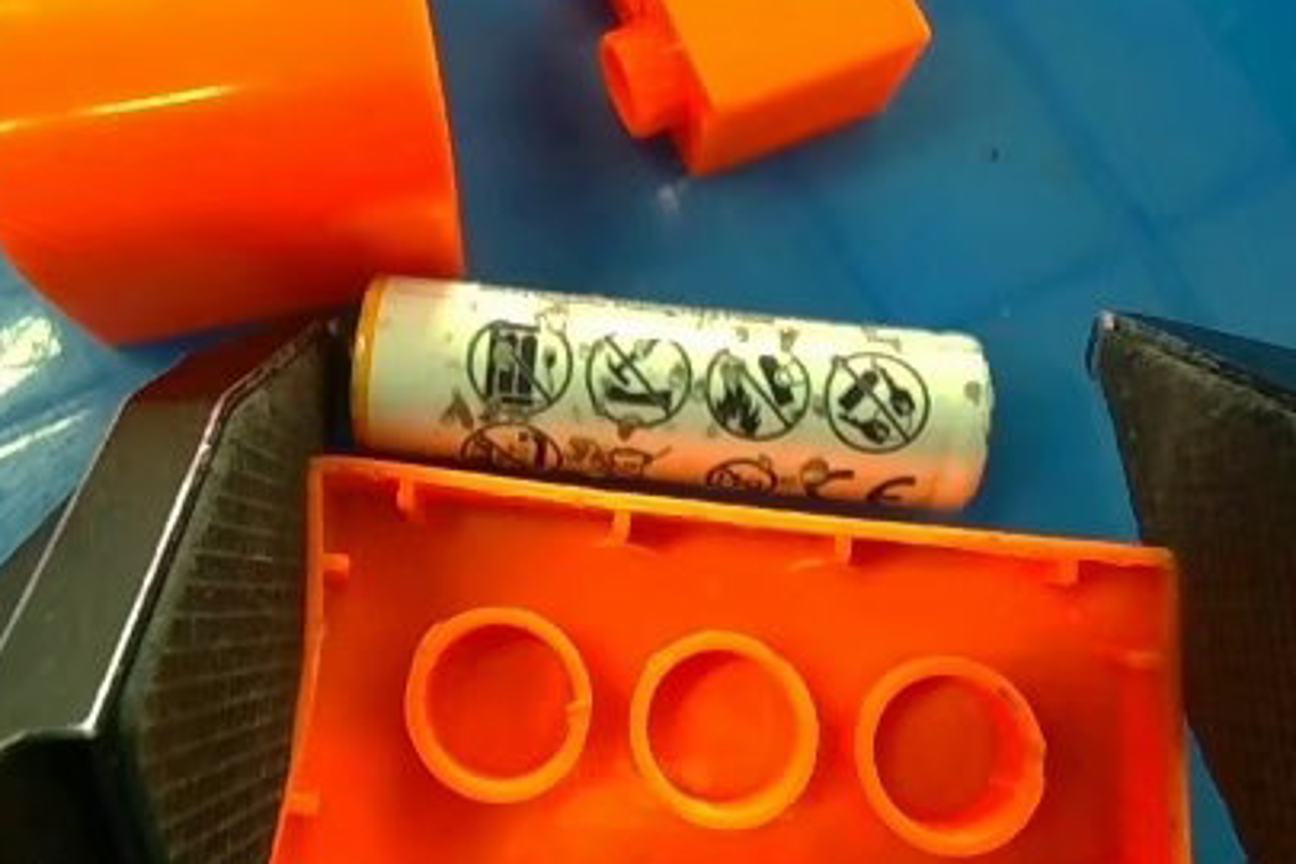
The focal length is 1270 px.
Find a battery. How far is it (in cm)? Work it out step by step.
Position in the image: (510, 379)
Opposite edges: (352, 362), (986, 429)
Apparent size = sqrt((986 - 352)**2 + (429 - 362)**2) = 638 px
Actual size ~ 4.9 cm
Distance from the camera = focal length * actual size / apparent size = 1270 * 4.9 / 638 = 9.8 cm
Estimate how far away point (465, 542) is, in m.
0.094
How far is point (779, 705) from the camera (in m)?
0.088
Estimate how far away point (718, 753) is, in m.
0.088
